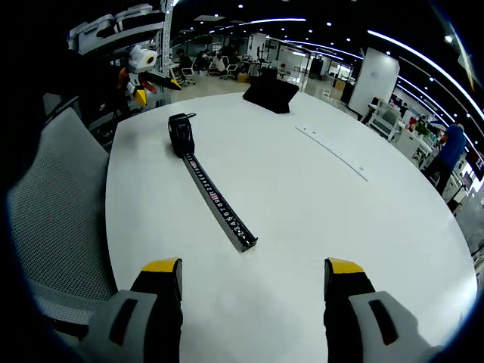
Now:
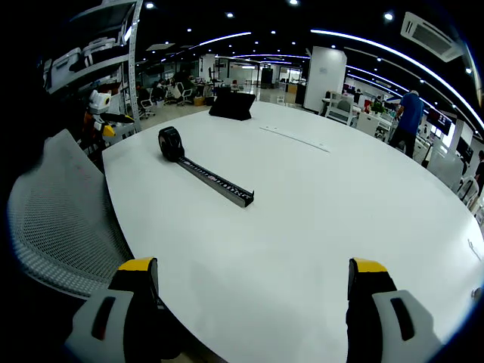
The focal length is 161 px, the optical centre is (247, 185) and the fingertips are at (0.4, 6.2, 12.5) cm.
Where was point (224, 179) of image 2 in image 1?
[227, 204]
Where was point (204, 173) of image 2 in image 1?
[207, 186]
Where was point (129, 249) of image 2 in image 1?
[111, 268]
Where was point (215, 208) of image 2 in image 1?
[207, 242]
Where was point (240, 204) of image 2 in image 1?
[237, 247]
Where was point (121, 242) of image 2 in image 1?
[104, 258]
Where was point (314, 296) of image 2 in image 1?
out of view
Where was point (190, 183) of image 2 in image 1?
[190, 195]
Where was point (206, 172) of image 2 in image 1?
[211, 185]
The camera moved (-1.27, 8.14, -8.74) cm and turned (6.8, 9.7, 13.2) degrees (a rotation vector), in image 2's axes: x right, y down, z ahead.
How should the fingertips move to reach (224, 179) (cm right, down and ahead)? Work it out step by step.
In image 1: (227, 204)
Lens distortion: small
Without the rotation = (227, 204) rotated by (-6.8, -9.7, -13.2) degrees = (205, 232)
Shift in y = 232 - 179 = 53 px
Pixels from centre = 232 - 185 = 47 px
Depth = (focal length * move down - pixels from centre * move ahead) / shift = (161 * 8.14 - 47 * (-8.74)) / 53 = (1310.54 - (-410.78)) / 53 = 1721.32 / 53 = 32.5 cm
Right of the camera ≈ -4.8 cm
Down from the camera ≈ -1.2 cm
Offset = (right, down, depth) - fingertips = (-4.8, -1.2, 32.5) - (0.4, 6.2, 12.5) = (-5.2, -7.4, 20.0) cm
Between the fingers? no
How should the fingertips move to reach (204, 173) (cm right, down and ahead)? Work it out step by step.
In image 1: (207, 186)
Lens distortion: small
Without the rotation = (207, 186) rotated by (-6.8, -9.7, -13.2) degrees = (180, 219)
Shift in y = 219 - 173 = 46 px
Pixels from centre = 219 - 185 = 34 px
Depth = (focal length * move down - pixels from centre * move ahead) / shift = (161 * 8.14 - 34 * (-8.74)) / 46 = (1310.54 - (-297.16)) / 46 = 1607.7 / 46 = 35.0 cm
Right of the camera ≈ -9.7 cm
Down from the camera ≈ -2.6 cm
Offset = (right, down, depth) - fingertips = (-9.7, -2.6, 35.0) - (0.4, 6.2, 12.5) = (-10.1, -8.8, 22.5) cm
Between the fingers? no
